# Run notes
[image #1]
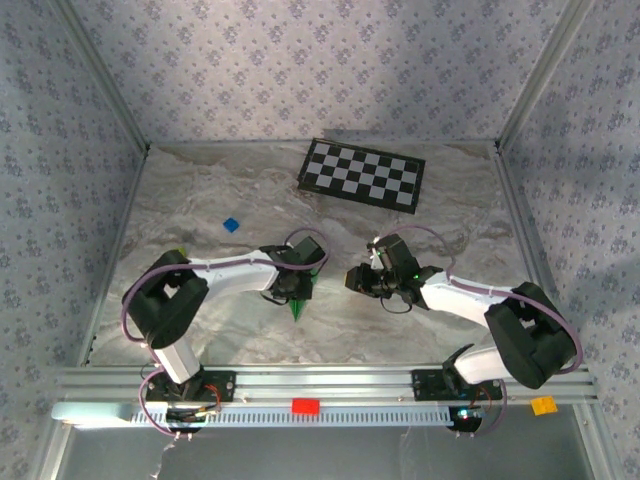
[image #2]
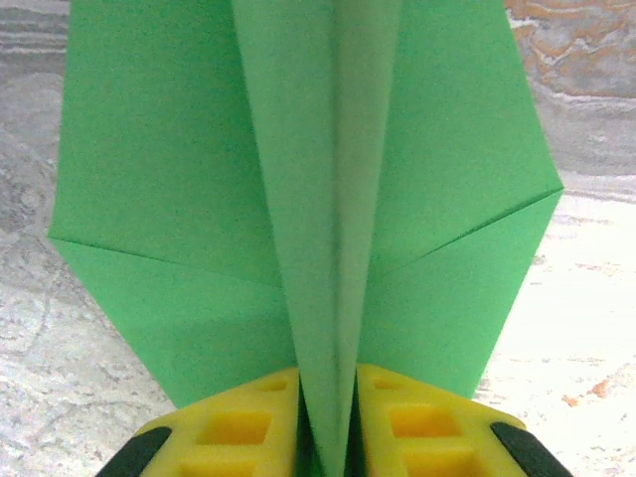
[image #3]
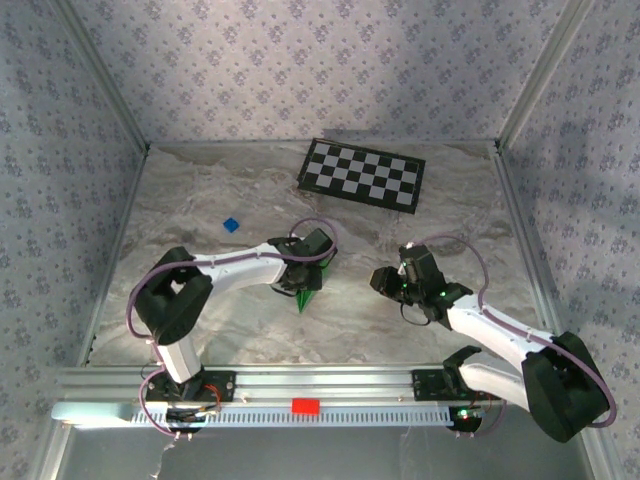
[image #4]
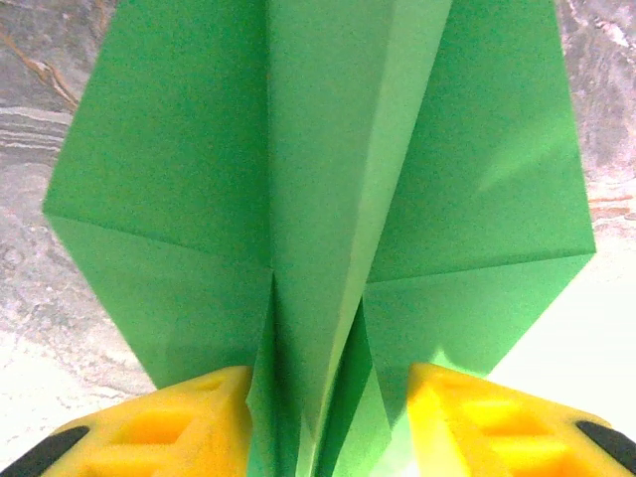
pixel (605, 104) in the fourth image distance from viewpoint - 105 millimeters
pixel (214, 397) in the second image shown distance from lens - 75 millimeters
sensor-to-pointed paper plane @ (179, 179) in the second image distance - 80 millimeters
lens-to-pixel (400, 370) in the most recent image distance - 89 millimeters
